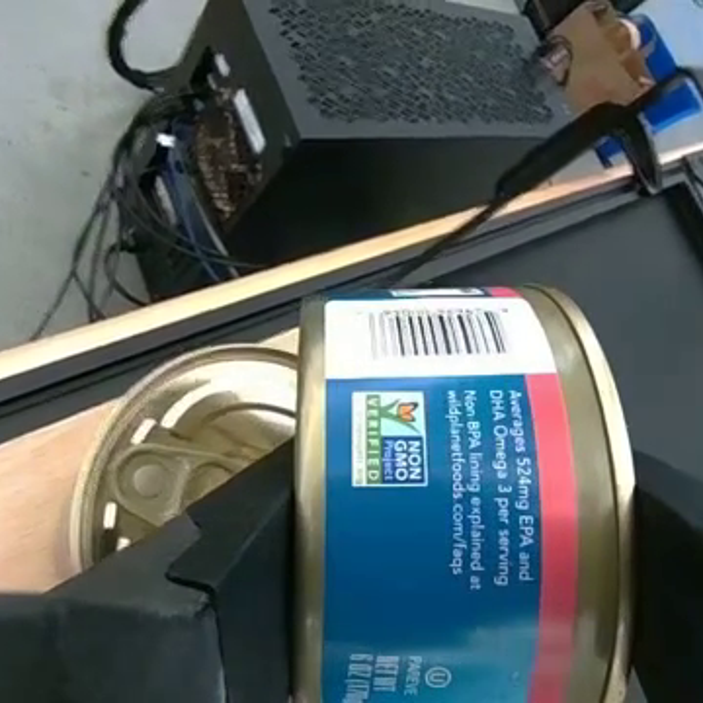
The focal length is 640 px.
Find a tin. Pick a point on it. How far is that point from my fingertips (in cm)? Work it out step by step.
Where the fingertips would meet: pixel (447, 467), depth ≈ 11.0 cm
Tin: pixel (467, 467), depth ≈ 8.1 cm
Forward = object depth - fingertip depth = 8.1 - 11.0 = -2.9 cm
Right of the fingertips ≈ 0.0 cm
Down from the fingertips ≈ -0.5 cm
Distance = √(forward² + right² + down²) = √((-2.9)² + 0.0² + (-0.5)²) = 2.9 cm
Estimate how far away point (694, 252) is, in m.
0.534
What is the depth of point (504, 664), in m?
0.081
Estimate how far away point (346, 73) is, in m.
0.793
